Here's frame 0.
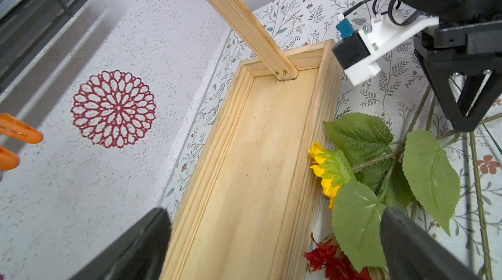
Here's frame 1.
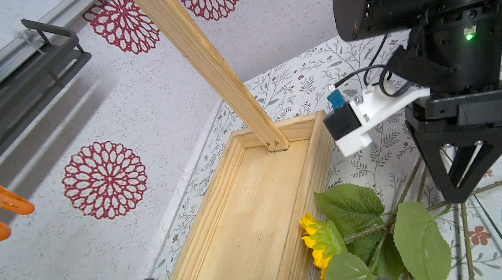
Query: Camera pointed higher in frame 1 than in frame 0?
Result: yes
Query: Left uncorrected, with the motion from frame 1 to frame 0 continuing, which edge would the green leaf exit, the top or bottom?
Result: top
